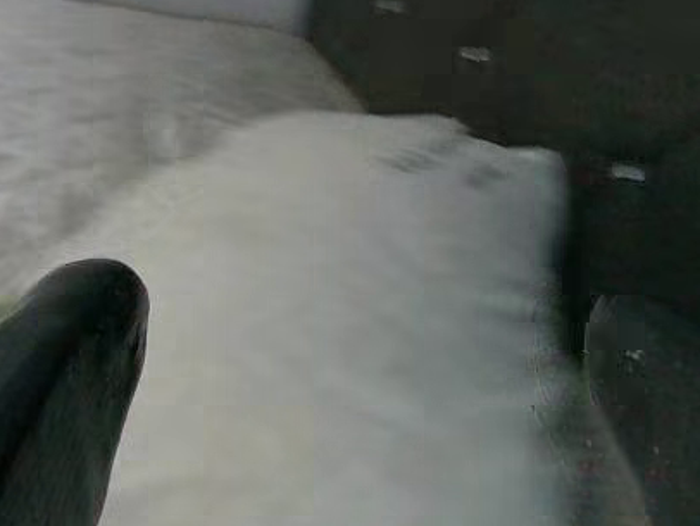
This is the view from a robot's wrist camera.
Would you say the spot at pixel (2, 92) or the pillow at (331, 425) is farther from the camera?

The spot at pixel (2, 92) is the more distant one.

what depth is the spot at pixel (690, 471) at
Answer in centimeters.

Maybe 8.0 centimeters.

In this picture, how far from the camera is the spot at pixel (142, 93) in centimeters?

Estimated at 93.1 centimeters.

Could you estimate how far the spot at pixel (412, 368) is from the camera in centimeters?

Roughly 30.0 centimeters.

need distance the spot at pixel (690, 471) to the spot at pixel (142, 93)
Answer in centimeters.

approx 94.2 centimeters

